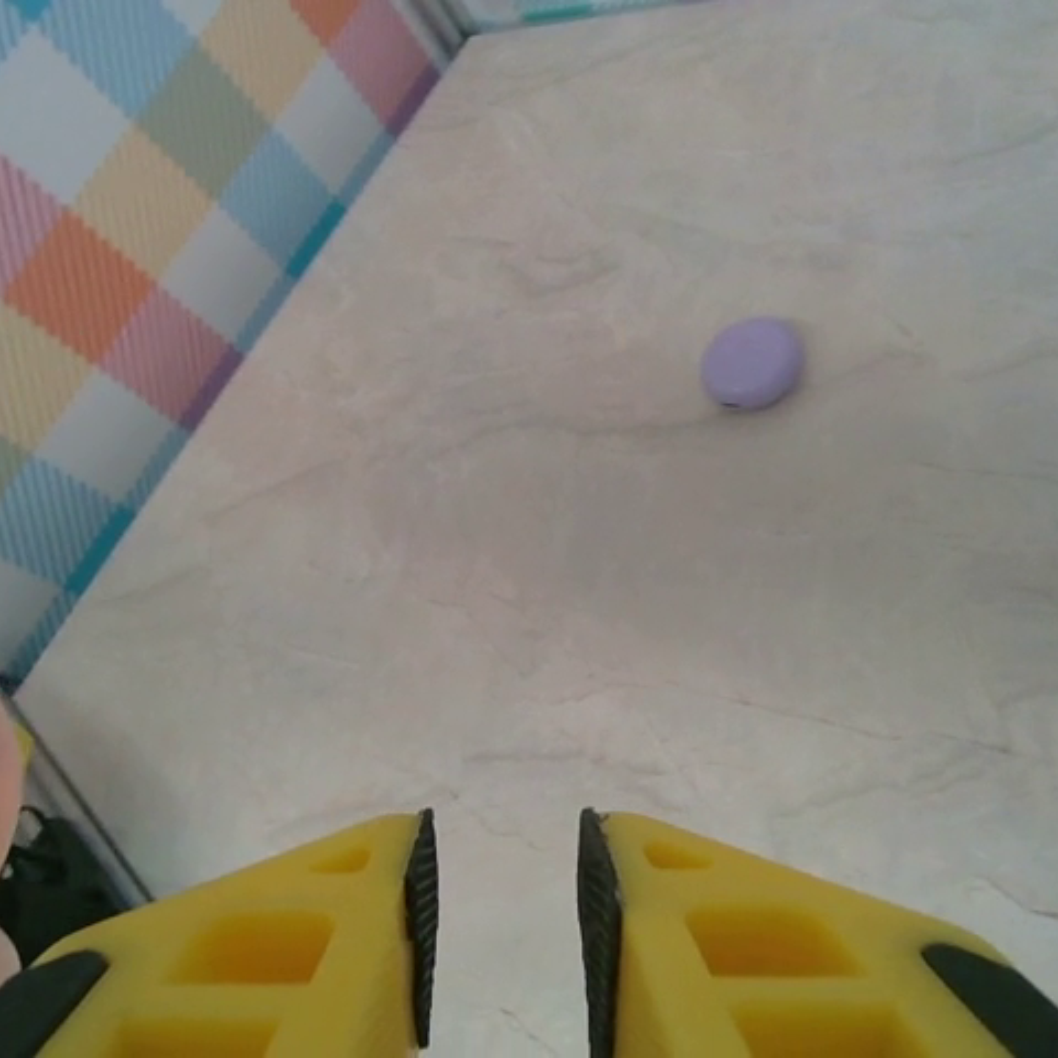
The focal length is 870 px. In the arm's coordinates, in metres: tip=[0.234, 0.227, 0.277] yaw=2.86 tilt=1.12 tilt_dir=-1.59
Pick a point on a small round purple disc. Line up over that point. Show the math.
Small round purple disc: at (754, 358)
Going straight down, the gripper lands at: (896, 1027)
Error right in the picture ≈ 0.009 m (measured parallel to the ground, though from here the point appears left of the landing spot)
Error up in the picture ≈ 0.285 m
Picture right, in the arm's axes = (cos(yaw), sin(yaw)) = (cos(2.86), sin(2.86)) = (-0.961, 0.278)
Picture up, in the arm's axes = (-sin(yaw), cos(yaw)) = (-0.278, -0.961)
Move = error right × picture right + error up × picture up = 0.009 × (-0.961, 0.278) + 0.285 × (-0.278, -0.961) = (-0.088, -0.271) m
Target = tip + move = (0.234, 0.227) + (-0.088, -0.271) = (0.146, -0.044) m
Length of the move = √((-0.088)² + (-0.271)²) = 0.285 m
Lined up already (within 0.02 m)? 0.285 ≥ 0.02, so no
